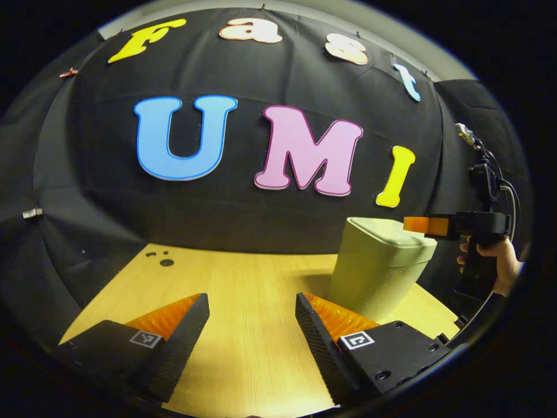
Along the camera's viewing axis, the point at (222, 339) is 12 inches out.
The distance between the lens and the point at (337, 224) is 28 inches.
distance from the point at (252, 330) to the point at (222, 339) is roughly 3 inches
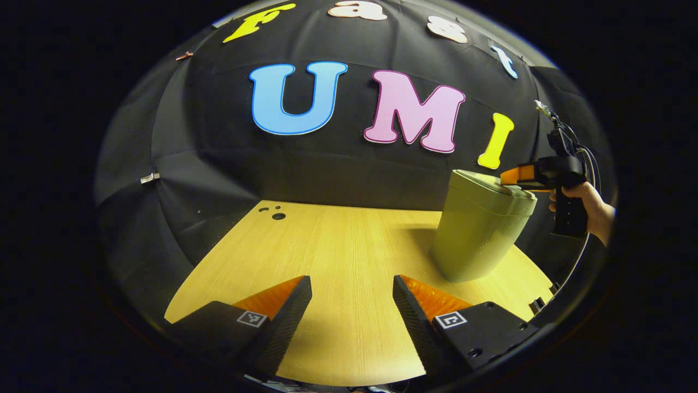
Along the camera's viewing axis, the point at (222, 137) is 20 inches out.
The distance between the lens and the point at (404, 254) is 19 inches.
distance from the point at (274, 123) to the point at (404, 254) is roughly 25 inches
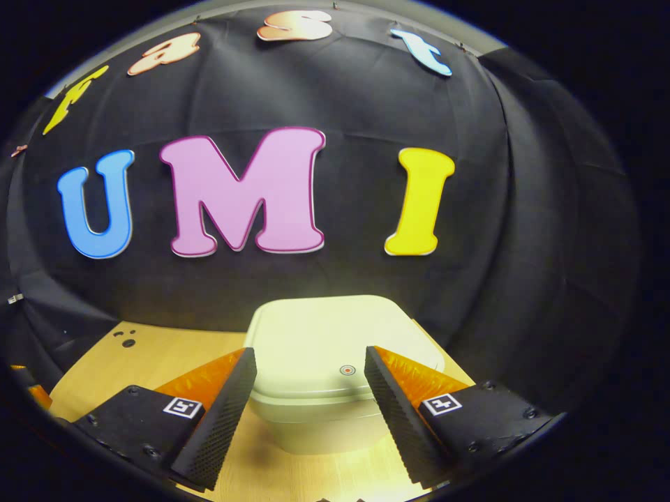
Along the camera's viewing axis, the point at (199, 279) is 18 inches out.
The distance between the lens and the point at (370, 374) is 5 inches.
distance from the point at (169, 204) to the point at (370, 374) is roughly 19 inches
